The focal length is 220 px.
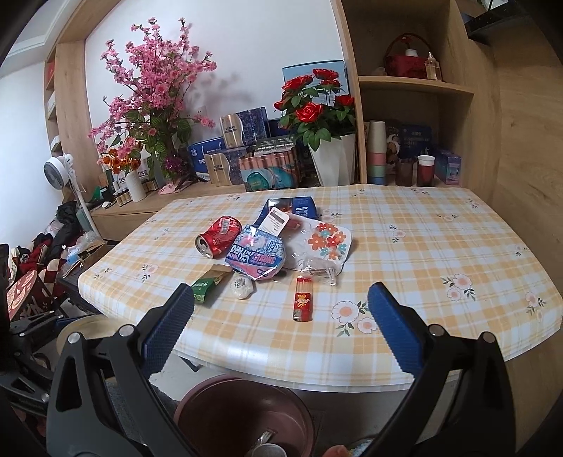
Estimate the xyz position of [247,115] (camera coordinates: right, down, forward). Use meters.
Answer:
(-0.148, -0.472, 0.835)

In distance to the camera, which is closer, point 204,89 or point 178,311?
point 178,311

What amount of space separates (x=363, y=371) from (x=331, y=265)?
0.184 metres

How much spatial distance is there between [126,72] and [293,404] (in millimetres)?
1356

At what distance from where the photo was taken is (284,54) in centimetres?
78.9

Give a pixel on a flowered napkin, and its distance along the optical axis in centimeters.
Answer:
(327, 243), 39.1 centimeters

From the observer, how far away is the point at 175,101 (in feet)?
3.035

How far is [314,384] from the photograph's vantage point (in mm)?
205

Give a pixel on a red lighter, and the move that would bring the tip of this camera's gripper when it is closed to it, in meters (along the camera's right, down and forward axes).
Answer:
(303,299), offset (0.029, 0.070, 0.171)

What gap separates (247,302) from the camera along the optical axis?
32.2 centimetres

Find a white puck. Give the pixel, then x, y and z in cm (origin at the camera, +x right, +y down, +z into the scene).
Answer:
(241, 285), at (-6.6, 9.7, 33.7)

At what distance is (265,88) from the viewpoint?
904mm

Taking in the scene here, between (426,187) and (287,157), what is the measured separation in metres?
0.480

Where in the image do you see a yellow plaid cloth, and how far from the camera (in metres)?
[422,253], 0.342 metres

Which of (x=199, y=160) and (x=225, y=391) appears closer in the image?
(x=225, y=391)

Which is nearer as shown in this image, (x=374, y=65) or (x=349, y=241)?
(x=349, y=241)

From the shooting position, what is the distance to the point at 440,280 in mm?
277

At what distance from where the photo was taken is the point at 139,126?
0.903 m

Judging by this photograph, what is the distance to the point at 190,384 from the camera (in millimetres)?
591

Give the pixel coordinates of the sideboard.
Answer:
(169, 197)

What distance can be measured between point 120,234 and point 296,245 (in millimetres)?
1412

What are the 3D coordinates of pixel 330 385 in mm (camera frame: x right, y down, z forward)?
(58, 190, 201)
